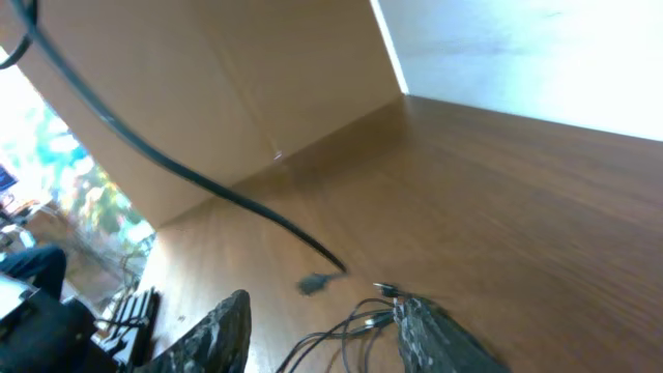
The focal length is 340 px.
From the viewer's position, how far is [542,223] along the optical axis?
0.391 metres

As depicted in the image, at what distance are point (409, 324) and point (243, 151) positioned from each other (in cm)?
87.7

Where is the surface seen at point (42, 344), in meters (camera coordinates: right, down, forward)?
(-0.291, 0.161, 0.340)

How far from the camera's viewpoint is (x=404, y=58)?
2.956 feet

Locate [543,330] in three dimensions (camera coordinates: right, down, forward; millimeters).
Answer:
(188, 126, 292)

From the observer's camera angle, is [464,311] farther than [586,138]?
No

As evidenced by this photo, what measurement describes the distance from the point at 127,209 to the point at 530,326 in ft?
8.310

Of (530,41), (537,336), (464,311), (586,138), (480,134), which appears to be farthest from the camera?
(480,134)

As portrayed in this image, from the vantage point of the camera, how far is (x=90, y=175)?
2.157 m

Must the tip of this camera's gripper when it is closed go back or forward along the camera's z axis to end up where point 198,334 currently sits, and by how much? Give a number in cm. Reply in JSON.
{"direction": "back", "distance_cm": 2.8}

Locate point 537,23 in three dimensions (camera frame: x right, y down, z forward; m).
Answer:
(0.313, -0.244, 0.499)

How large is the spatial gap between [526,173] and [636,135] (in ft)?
0.468

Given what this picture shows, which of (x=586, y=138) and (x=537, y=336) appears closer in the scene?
(x=537, y=336)

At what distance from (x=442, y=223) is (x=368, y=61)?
62.3cm

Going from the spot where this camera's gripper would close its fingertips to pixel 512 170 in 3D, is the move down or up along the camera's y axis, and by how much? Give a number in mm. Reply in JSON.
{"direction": "up", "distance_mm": 58}

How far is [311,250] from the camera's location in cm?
53.5

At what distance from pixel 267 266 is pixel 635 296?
0.446m

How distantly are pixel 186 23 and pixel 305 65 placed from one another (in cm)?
29.6

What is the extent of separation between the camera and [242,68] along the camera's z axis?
0.844 metres

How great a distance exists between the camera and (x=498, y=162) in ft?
1.724

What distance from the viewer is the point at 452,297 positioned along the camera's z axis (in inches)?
14.05

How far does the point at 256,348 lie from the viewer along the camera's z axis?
1.346 feet

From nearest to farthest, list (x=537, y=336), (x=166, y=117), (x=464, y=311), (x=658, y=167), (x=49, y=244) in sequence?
(x=537, y=336)
(x=464, y=311)
(x=658, y=167)
(x=166, y=117)
(x=49, y=244)

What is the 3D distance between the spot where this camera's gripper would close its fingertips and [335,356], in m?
0.299

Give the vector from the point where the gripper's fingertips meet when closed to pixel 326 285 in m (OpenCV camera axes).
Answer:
(-0.002, 0.099, 0.358)

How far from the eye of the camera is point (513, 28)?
21.31 inches

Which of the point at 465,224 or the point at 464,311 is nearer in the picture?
the point at 464,311
